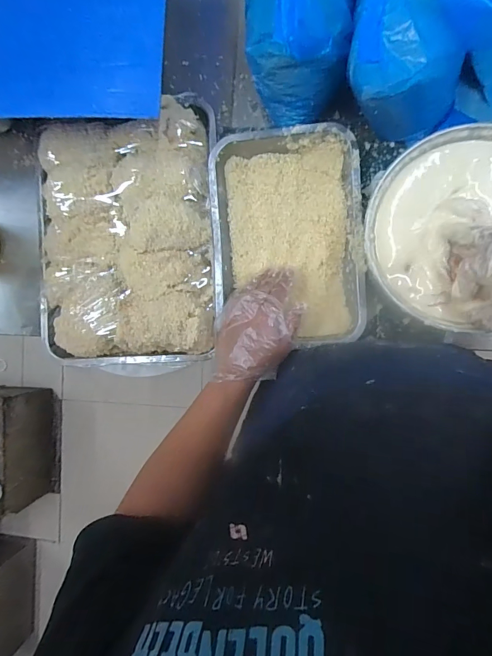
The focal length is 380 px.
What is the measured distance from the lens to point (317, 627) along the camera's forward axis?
0.174 meters

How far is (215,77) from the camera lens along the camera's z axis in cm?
59.6

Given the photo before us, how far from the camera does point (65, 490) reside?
59.99 inches

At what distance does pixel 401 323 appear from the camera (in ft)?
1.834

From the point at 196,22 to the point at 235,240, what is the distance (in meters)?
0.362

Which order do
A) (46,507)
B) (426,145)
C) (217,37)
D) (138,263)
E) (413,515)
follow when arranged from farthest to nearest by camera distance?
(46,507) → (217,37) → (138,263) → (426,145) → (413,515)

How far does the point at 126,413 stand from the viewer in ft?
5.103

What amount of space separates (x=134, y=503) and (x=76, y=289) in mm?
313

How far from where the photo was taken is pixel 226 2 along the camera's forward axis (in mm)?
593

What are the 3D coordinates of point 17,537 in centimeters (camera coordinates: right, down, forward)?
(-88.9, 81.5, 148.8)

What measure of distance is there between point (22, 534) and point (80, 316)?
1.414 meters

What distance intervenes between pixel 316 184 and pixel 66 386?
4.358 feet

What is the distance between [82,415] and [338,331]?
1.302 m

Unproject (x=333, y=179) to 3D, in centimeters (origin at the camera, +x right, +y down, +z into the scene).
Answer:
(12.7, -21.4, 55.4)

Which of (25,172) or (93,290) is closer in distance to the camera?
(93,290)

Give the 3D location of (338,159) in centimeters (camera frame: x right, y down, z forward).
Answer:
(13.3, -24.1, 54.7)

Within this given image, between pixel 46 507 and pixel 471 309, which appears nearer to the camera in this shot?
pixel 471 309

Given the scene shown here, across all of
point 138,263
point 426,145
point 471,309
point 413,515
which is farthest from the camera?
point 138,263

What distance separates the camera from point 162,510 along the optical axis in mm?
412

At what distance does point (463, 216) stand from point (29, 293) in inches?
26.64

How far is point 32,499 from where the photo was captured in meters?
1.476

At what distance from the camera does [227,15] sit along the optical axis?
0.595 meters

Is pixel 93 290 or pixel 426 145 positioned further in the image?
pixel 93 290
